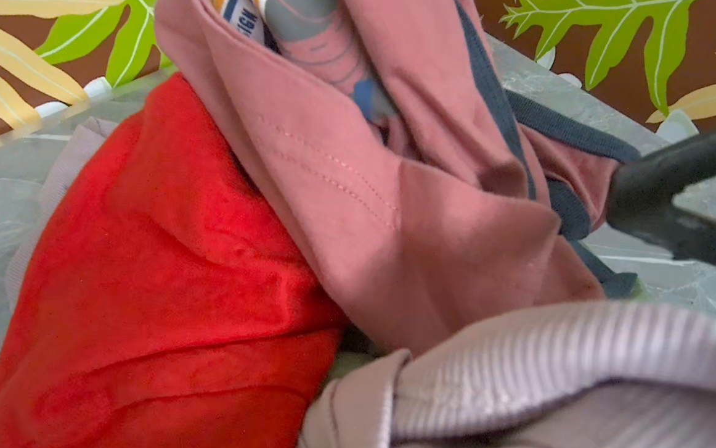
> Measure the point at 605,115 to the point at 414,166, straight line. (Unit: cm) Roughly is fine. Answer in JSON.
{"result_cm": 44}
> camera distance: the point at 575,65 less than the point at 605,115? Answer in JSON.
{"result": false}
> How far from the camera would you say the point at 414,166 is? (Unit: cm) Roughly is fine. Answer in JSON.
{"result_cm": 13}
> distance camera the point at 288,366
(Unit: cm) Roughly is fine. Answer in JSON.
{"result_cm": 12}
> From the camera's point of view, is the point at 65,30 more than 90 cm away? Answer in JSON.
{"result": false}
